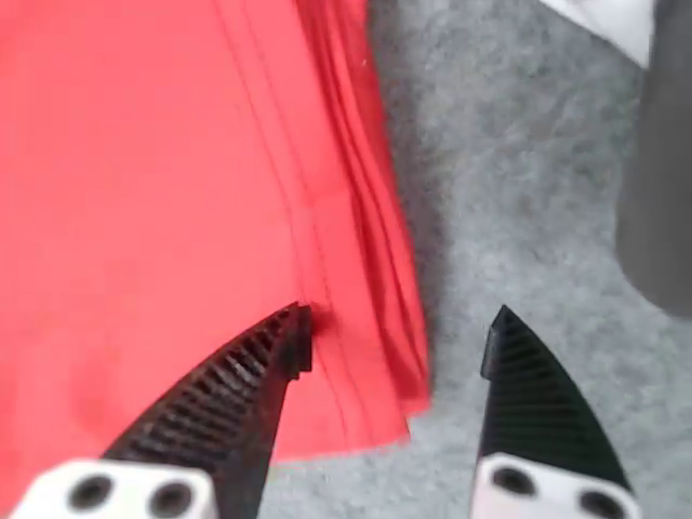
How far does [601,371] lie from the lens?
14.6cm

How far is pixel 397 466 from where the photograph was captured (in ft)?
0.547

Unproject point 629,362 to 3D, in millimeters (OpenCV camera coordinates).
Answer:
(85, 32, 144)

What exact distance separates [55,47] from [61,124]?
0.81 inches

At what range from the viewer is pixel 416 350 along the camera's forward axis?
0.145 meters

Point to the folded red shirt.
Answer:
(163, 194)

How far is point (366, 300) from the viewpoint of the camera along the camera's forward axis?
13.6cm

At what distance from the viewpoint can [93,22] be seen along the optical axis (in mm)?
130

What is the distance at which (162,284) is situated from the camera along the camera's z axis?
15.3cm

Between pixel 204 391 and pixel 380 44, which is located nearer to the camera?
pixel 204 391

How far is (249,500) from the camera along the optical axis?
89 mm

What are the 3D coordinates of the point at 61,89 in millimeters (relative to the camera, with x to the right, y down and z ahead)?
(-77, -45, 137)

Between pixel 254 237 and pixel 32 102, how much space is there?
0.073 m

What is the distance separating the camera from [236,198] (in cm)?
14.0

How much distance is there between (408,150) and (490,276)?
0.043 metres

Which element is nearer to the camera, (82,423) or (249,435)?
(249,435)

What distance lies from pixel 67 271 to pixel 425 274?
0.112 meters

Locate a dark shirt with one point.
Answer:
[662, 194]

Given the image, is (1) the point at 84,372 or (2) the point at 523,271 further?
(1) the point at 84,372
